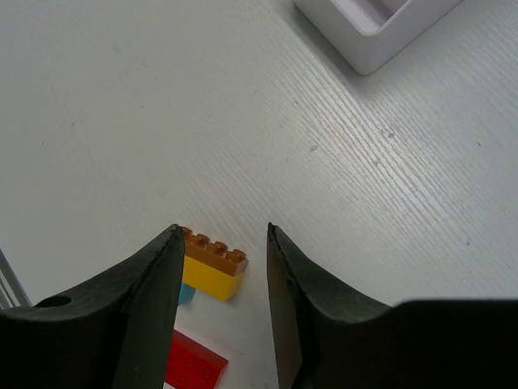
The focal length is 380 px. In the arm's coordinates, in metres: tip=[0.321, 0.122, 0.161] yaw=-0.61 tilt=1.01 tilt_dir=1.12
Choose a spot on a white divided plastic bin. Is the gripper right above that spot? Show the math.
White divided plastic bin: at (371, 2)
Spot straight below the gripper: (280, 232)
Gap right in the picture ≈ 0.071 m
Gap up in the picture ≈ 0.172 m
Picture right, in the arm's axes = (cos(yaw), sin(yaw)) = (cos(-0.61), sin(-0.61)) = (0.820, -0.573)
Picture up, in the arm's axes = (-sin(yaw), cos(yaw)) = (0.573, 0.820)
Move = gap right * picture right + gap up * picture up = 0.071 * (0.820, -0.573) + 0.172 * (0.573, 0.820) = (0.157, 0.100) m
Goal = tip + move = (0.321, 0.122) + (0.157, 0.100) = (0.478, 0.222) m
Length of the move = sqrt(0.157^2 + 0.100^2) = 0.186 m
Lined up (within 0.02 m)? 0.186 >= 0.02, so no
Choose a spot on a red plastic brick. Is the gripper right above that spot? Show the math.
Red plastic brick: at (196, 368)
Spot straight below the gripper: (280, 232)
Gap right in the picture ≈ -0.062 m
Gap up in the picture ≈ -0.102 m
Picture right, in the arm's axes = (cos(yaw), sin(yaw)) = (cos(-0.61), sin(-0.61)) = (0.820, -0.573)
Picture up, in the arm's axes = (-sin(yaw), cos(yaw)) = (0.573, 0.820)
Move = gap right * picture right + gap up * picture up = -0.062 * (0.820, -0.573) + (-0.102) * (0.573, 0.820) = (-0.109, -0.048) m
Goal = tip + move = (0.321, 0.122) + (-0.109, -0.048) = (0.212, 0.074) m
Length of the move = sqrt((-0.109)^2 + (-0.048)^2) = 0.119 m
Lined up (within 0.02 m)? 0.119 >= 0.02, so no
